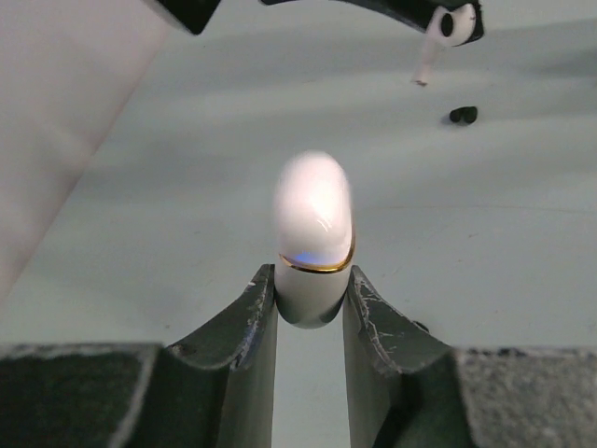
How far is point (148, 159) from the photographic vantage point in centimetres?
54.7

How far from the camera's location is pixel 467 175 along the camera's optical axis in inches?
14.46

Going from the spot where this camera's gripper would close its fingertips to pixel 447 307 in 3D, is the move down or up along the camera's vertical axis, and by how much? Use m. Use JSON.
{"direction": "down", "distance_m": 0.047}

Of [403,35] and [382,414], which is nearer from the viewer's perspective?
[382,414]

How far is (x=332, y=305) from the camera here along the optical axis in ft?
0.397

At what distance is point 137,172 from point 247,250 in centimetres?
22.8

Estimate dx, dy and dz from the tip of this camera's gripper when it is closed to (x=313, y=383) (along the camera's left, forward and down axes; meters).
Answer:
(-0.006, 0.169, 0.107)

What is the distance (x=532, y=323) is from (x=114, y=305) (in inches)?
15.60

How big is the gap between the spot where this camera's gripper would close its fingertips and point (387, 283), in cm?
20.6

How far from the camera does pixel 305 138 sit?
1.525ft

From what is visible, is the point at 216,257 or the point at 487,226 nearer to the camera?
the point at 487,226

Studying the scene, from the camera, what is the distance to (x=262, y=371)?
86mm

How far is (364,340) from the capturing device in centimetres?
8.6

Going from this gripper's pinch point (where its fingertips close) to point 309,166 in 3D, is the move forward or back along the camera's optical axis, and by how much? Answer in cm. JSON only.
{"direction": "back", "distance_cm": 2.9}

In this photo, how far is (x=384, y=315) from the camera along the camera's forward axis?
9.6cm

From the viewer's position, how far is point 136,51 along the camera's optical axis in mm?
670

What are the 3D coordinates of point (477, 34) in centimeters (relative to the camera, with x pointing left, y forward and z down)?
(-6.6, 14.4, -7.0)

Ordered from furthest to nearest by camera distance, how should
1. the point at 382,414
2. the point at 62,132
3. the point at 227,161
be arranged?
the point at 62,132 → the point at 227,161 → the point at 382,414

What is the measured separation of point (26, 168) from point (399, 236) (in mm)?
473

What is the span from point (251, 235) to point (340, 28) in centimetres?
33.3

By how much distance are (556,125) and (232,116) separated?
37.3cm

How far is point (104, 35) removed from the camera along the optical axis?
61.3 centimetres

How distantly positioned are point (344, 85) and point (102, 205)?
0.345 meters

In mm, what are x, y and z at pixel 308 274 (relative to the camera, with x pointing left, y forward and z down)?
(-3, 111, 14)

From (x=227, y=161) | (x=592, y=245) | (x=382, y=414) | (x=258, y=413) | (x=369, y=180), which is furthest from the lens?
(x=227, y=161)

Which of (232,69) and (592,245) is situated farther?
(232,69)

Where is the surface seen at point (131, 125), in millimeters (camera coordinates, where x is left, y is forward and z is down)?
(245, 606, -146)
